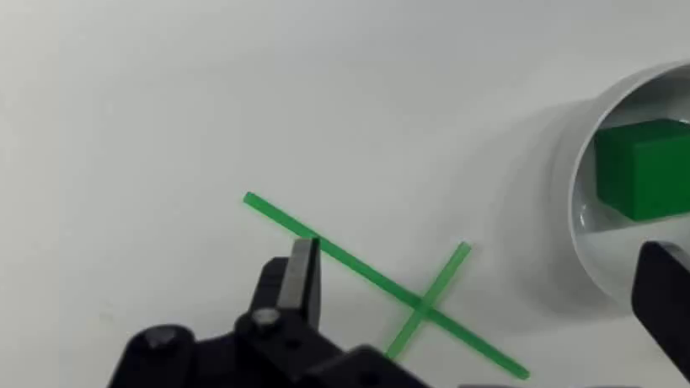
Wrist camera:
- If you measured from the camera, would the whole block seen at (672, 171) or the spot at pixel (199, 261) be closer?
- The whole block seen at (672, 171) is nearer.
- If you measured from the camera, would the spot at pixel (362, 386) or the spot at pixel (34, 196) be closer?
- The spot at pixel (362, 386) is nearer.
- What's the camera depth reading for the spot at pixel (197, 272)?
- 407 millimeters, roughly.
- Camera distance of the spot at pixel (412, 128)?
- Around 389 millimeters.
